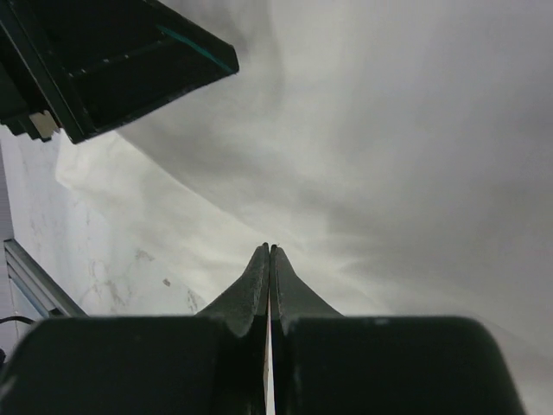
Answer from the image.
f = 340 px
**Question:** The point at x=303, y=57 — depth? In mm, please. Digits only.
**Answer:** 173

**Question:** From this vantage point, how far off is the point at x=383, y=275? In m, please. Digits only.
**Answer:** 0.170

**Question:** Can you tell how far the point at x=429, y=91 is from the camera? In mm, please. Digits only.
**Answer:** 141

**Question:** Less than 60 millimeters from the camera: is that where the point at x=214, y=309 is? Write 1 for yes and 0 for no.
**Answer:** 0

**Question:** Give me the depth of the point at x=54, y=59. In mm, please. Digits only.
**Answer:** 125

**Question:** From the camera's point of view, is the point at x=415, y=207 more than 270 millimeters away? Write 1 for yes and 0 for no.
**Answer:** 0

